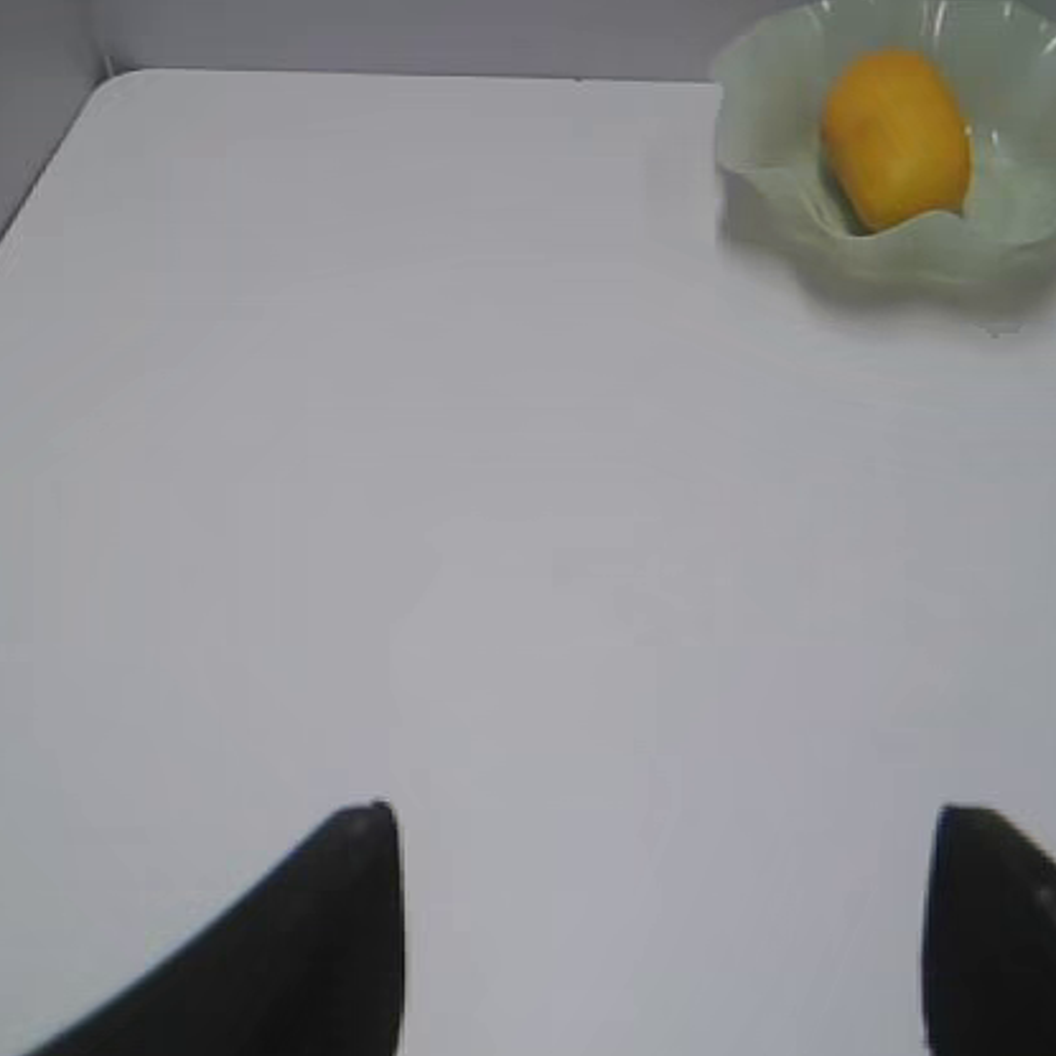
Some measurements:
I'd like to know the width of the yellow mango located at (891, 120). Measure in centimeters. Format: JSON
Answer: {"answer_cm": 6.3}
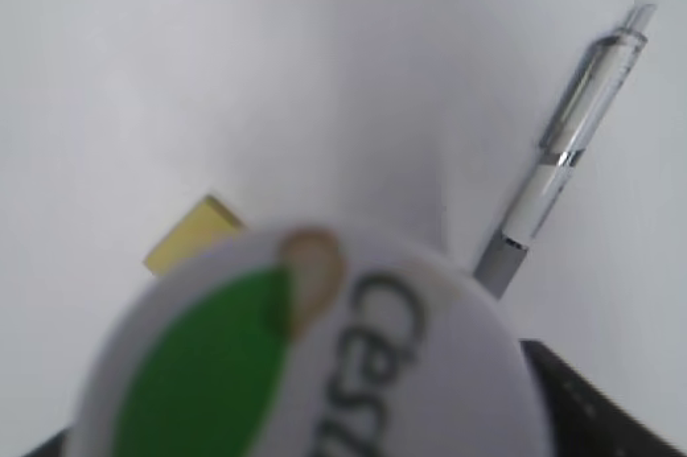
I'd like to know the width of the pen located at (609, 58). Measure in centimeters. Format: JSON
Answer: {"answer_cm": 1.4}
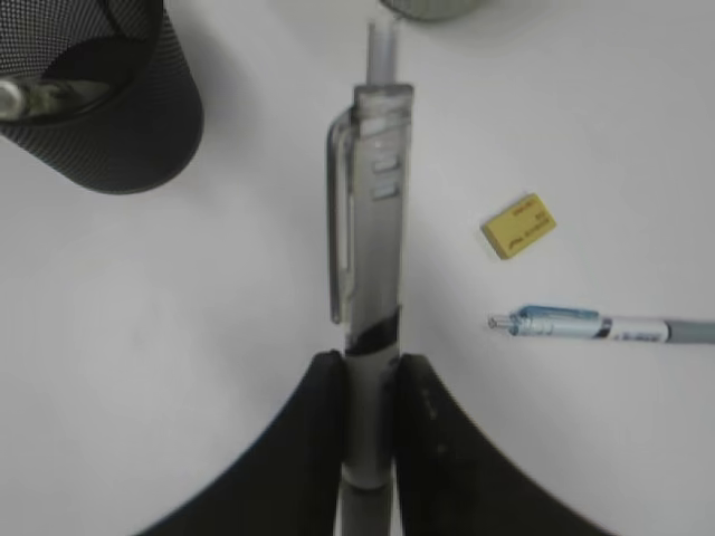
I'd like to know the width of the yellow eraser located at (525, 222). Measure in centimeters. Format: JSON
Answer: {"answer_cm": 2.1}
